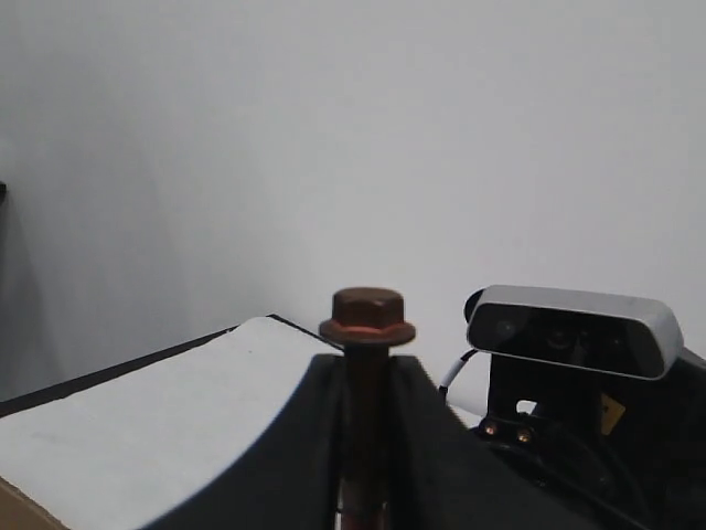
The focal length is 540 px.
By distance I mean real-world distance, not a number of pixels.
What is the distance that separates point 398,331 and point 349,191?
0.71 m

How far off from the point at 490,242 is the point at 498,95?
188 mm

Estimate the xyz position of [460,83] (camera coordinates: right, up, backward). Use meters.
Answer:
(0.139, 0.206, -0.714)

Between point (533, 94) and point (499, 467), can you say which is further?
point (533, 94)

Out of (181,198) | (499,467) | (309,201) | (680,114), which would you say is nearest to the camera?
(499,467)

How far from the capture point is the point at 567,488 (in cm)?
16.4

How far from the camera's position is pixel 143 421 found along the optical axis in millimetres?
565

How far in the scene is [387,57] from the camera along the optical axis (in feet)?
2.48

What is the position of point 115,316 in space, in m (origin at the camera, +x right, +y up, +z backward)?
(-0.483, -0.152, -1.112)

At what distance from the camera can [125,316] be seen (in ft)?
3.60

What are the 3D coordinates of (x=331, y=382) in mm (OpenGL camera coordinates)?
(-4, -26, -101)

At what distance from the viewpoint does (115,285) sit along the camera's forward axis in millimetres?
1101

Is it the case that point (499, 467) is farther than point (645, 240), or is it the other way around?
point (645, 240)

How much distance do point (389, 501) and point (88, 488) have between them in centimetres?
44.7

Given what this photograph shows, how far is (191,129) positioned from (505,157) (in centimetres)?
54.3

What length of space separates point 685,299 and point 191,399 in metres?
0.57

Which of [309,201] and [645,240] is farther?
[309,201]

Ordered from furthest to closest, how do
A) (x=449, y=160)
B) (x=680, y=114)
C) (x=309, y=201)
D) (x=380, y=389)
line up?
1. (x=309, y=201)
2. (x=449, y=160)
3. (x=680, y=114)
4. (x=380, y=389)

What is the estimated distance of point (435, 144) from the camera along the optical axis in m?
0.74

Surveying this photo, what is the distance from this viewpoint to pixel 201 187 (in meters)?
0.95

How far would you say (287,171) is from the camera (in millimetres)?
862

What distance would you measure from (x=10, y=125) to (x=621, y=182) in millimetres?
1219

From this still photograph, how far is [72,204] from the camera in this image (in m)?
1.14
